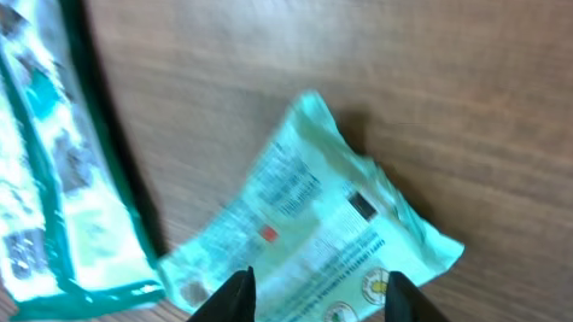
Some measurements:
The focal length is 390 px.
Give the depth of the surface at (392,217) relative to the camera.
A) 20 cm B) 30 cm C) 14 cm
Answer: C) 14 cm
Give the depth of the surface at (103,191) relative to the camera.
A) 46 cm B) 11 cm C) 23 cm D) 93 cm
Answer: C) 23 cm
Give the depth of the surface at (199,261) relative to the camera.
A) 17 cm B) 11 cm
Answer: A) 17 cm
